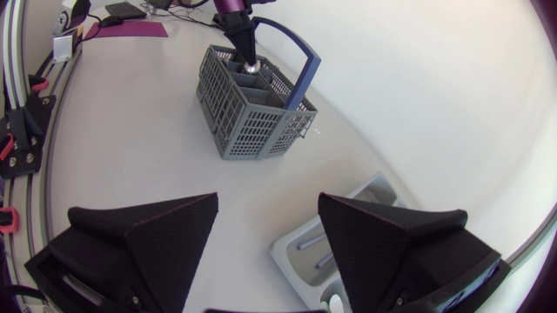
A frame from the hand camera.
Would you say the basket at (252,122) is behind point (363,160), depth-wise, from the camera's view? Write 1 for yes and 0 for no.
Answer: 0
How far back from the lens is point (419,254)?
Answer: Roughly 1.4 inches from the viewpoint.
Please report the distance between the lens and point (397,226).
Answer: Roughly 1.8 inches.
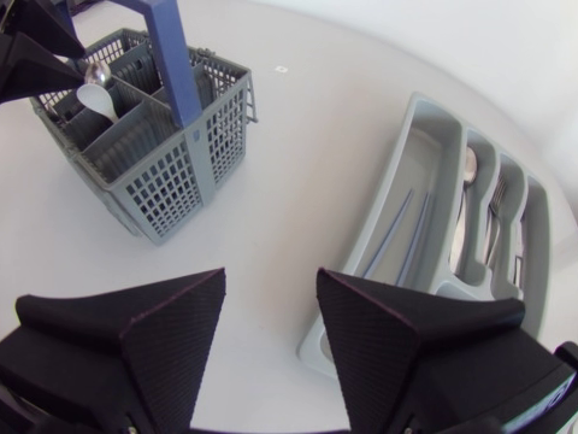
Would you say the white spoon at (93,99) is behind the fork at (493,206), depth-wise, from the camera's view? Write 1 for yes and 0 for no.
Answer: 0
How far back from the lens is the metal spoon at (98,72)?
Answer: Roughly 7.0 inches from the viewpoint.
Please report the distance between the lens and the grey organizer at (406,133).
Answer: Roughly 11.2 inches.
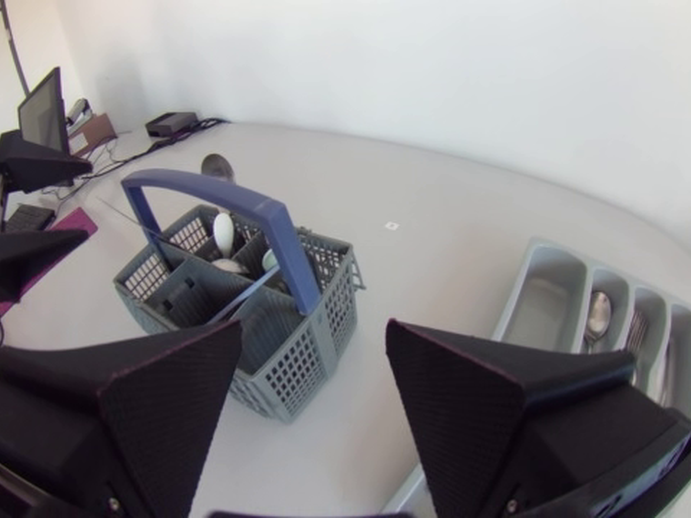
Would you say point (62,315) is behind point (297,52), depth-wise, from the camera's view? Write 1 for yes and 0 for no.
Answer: 0
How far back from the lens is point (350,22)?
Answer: Roughly 22.1 inches from the viewpoint.
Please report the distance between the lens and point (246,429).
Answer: Roughly 11.3 inches.
